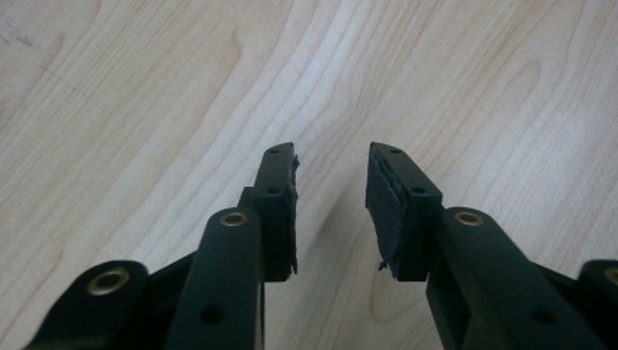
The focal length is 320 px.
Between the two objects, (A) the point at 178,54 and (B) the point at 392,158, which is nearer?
(B) the point at 392,158

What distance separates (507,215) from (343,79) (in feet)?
0.293

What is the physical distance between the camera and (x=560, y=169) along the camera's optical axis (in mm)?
122

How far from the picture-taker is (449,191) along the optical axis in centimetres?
12.6

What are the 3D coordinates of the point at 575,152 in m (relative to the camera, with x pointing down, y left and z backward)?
(-0.009, -0.104, -0.123)

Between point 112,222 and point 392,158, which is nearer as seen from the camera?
point 392,158

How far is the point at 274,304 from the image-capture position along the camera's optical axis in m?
0.123

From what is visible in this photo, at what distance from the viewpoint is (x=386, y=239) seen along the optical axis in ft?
0.291

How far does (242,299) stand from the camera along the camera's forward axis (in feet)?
0.175

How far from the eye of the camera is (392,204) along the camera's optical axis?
8.4 centimetres

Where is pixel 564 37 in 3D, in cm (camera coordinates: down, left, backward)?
(-6.0, -11.2, -13.7)

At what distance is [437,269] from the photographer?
7.6cm

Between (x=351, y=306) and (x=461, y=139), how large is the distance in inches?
3.18

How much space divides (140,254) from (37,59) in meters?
0.140

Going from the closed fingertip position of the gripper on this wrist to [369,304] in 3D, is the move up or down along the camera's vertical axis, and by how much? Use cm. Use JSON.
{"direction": "down", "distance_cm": 4.6}

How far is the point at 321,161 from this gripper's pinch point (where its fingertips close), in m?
0.027

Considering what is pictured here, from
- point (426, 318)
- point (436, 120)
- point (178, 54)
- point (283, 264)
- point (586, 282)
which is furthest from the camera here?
point (178, 54)

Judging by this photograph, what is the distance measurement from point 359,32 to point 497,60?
0.064 meters

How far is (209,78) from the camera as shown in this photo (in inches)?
6.28

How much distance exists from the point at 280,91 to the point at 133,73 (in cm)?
8.3

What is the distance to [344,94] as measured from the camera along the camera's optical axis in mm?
145

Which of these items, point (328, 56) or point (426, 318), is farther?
point (328, 56)

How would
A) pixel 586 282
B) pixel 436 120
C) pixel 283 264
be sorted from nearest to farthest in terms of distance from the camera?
pixel 586 282 < pixel 283 264 < pixel 436 120

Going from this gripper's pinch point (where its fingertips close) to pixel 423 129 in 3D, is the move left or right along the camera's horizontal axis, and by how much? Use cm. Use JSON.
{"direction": "right", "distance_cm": 3.9}

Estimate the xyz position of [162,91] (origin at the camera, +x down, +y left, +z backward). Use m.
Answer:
(-0.043, 0.075, -0.162)

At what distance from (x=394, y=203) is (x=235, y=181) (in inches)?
3.15

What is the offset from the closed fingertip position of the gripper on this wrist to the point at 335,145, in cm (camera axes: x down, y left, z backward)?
(-1.5, -0.2, -2.7)
